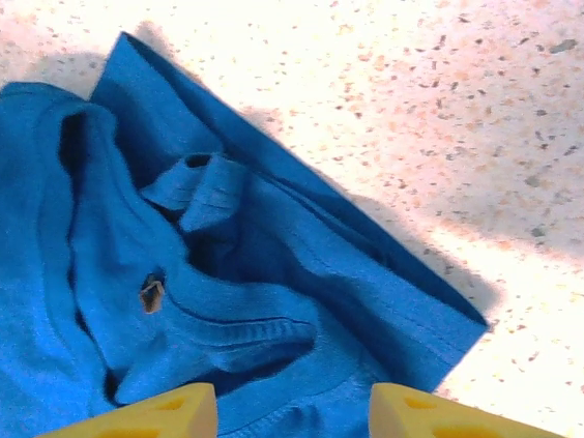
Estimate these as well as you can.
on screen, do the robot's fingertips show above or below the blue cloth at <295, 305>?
Below.
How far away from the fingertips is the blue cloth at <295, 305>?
50 millimeters.
